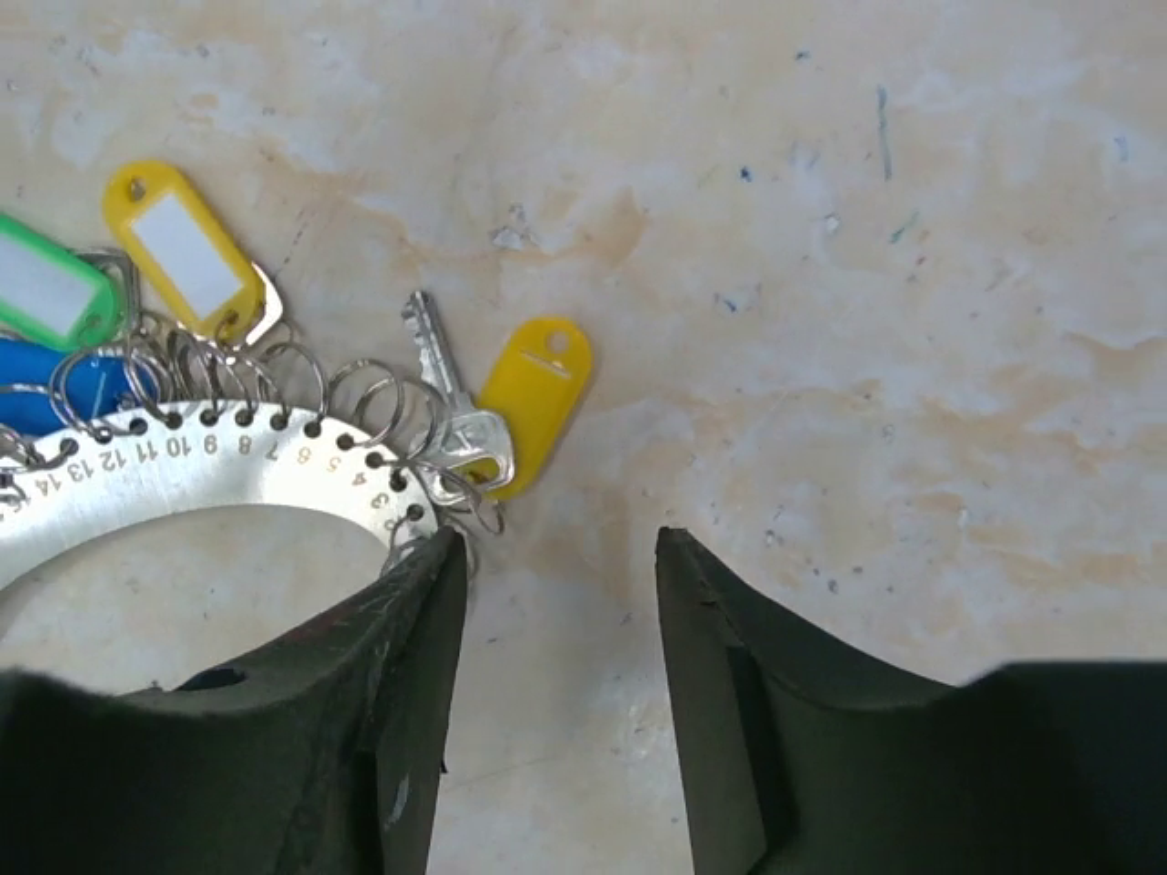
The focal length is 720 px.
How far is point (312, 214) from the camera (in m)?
0.18
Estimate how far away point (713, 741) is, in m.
0.09
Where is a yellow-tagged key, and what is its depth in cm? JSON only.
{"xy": [172, 236], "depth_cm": 17.3}
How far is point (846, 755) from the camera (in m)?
0.05
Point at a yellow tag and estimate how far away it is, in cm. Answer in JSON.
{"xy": [537, 383], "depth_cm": 18.0}
